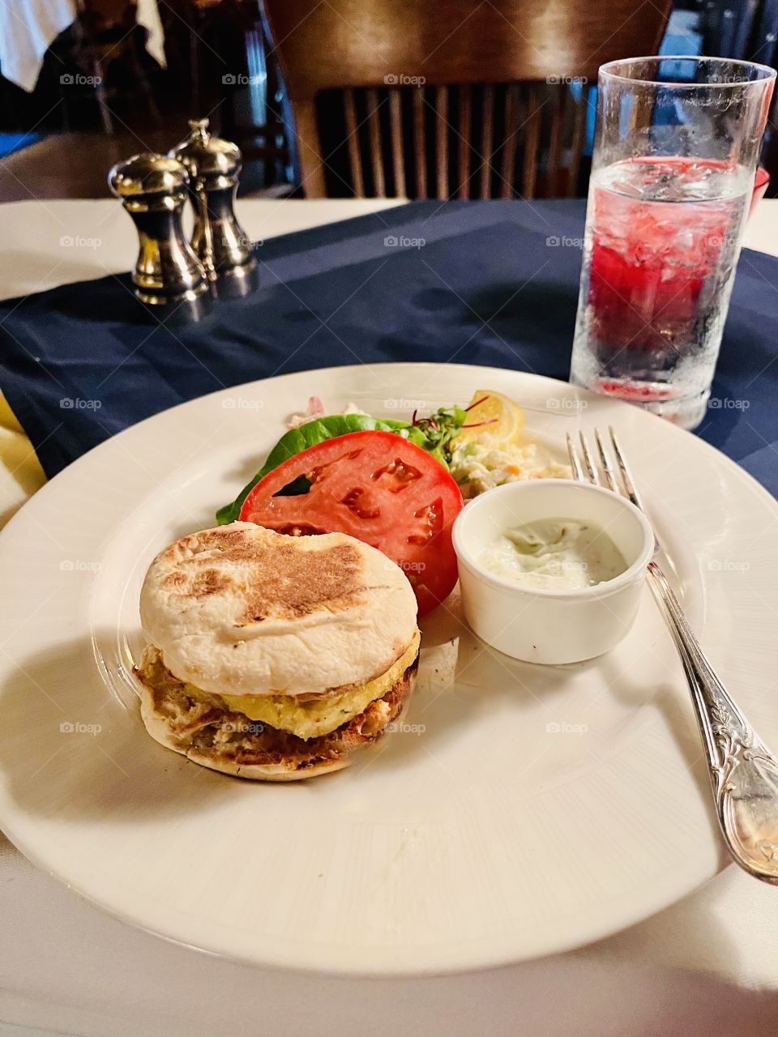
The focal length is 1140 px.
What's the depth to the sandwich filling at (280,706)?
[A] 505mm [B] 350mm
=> B
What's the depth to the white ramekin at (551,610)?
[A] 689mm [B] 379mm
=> B
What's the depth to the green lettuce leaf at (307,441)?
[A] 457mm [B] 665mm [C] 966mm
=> A
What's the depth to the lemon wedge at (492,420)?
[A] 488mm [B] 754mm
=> A
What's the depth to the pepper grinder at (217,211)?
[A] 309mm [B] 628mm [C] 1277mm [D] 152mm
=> B
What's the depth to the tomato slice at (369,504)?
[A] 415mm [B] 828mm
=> A
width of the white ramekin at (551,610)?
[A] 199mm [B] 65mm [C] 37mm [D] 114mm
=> B
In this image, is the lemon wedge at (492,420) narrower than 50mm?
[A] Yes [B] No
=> A
